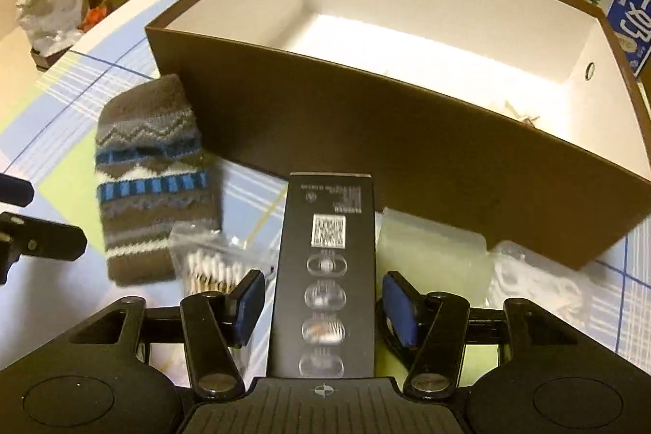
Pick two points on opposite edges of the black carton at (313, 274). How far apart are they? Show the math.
True size ≈ 3.5 cm
Edges: (277, 274), (375, 276)
Apparent size = sqrt((375 - 277)^2 + (276 - 274)^2) = 98 px
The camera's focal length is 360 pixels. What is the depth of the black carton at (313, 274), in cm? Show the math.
Depth = focal length * true size / apparent size = 360 * 3.5 / 98 = 12.9 cm
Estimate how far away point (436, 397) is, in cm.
5.4
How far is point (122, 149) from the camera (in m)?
0.235
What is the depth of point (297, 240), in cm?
13.5
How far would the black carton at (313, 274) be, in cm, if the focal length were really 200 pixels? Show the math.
Depth = focal length * true size / apparent size = 200 * 3.5 / 98 = 7.1 cm
